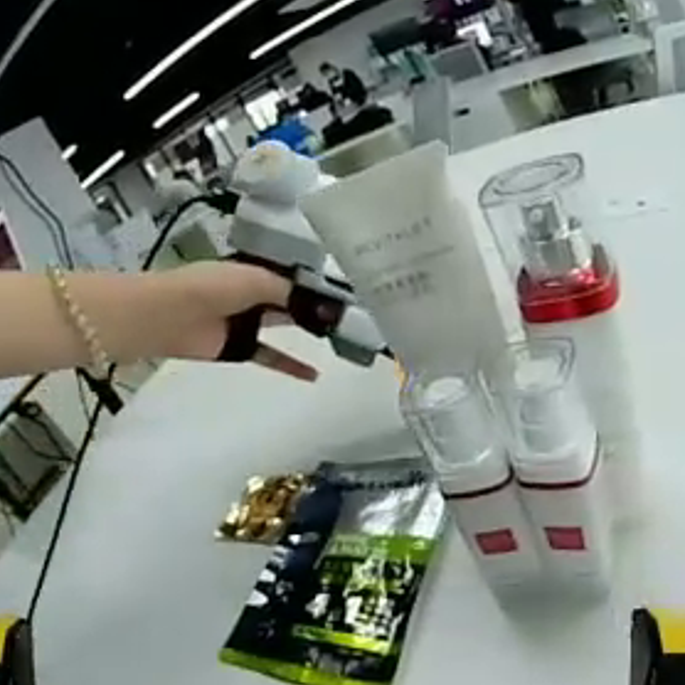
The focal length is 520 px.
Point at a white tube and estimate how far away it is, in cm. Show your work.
Pixel: (393, 225)
Endpoints: (359, 294), (477, 244)
Size in pixels = √((477 − 359)² + (294 − 244)²) = 128 px
Physical size ≈ 5.0 cm
Depth = focal length × physical size ÷ size in pixels = 520 × 5.0 ÷ 128 = 20.3 cm
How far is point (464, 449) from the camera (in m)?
0.172
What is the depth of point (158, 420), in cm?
63.8
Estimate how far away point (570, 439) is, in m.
0.152
